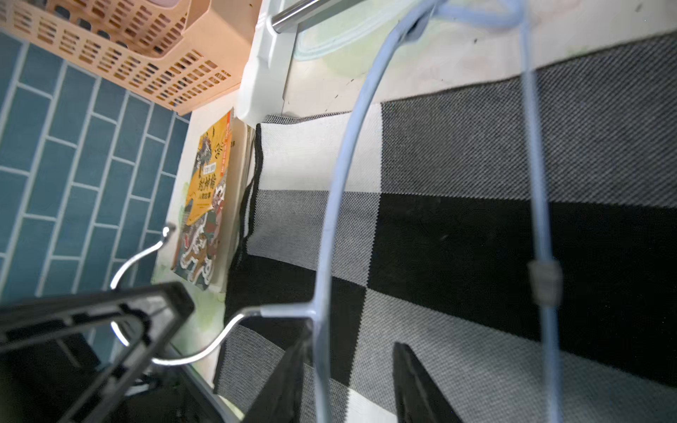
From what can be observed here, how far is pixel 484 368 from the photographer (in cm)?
14.0

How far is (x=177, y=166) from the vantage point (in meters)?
0.56

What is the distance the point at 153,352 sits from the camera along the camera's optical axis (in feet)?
0.30

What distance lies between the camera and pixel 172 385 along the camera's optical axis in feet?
1.01

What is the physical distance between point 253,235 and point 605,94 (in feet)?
0.98

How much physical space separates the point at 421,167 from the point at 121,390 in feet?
0.65

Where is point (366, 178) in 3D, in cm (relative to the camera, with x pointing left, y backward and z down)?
(-2.2, -20.7, -3.3)

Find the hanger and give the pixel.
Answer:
(331,205)

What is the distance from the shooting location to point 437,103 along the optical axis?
0.18m

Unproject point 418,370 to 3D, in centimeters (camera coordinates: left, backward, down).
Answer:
(-2.5, -7.6, 4.5)

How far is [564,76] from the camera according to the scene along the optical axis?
5.64 inches

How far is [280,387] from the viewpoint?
3.01 inches

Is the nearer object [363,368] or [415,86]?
[363,368]

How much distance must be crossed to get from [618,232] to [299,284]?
217mm

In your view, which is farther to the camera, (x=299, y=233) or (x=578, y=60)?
(x=299, y=233)

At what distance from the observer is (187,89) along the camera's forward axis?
0.42 metres

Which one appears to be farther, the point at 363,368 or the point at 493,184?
the point at 363,368

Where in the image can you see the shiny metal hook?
[205,352]

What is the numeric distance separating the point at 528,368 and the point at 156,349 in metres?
0.18
